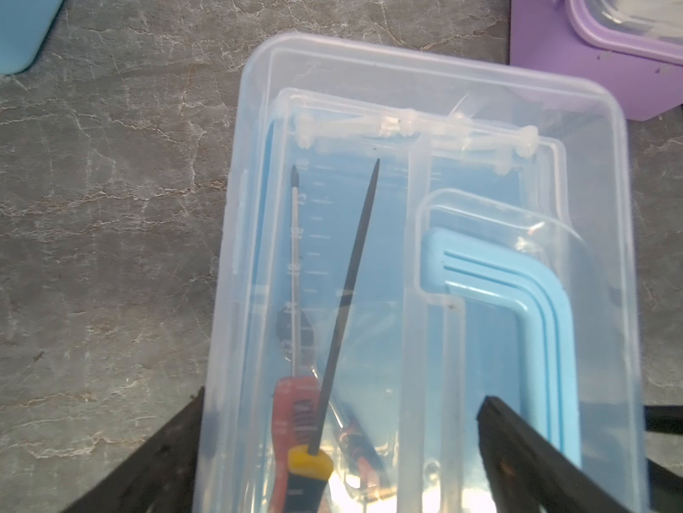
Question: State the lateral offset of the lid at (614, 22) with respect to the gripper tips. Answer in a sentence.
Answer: That's 0.171 m right.

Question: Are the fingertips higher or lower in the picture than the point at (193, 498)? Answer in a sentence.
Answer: The fingertips are higher in the picture.

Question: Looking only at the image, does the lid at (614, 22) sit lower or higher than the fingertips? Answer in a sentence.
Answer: The lid at (614, 22) is higher in the image.

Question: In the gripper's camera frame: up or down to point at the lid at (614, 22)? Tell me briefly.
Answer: Up.

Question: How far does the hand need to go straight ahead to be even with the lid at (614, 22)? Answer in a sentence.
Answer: I'd say 0.153 m.

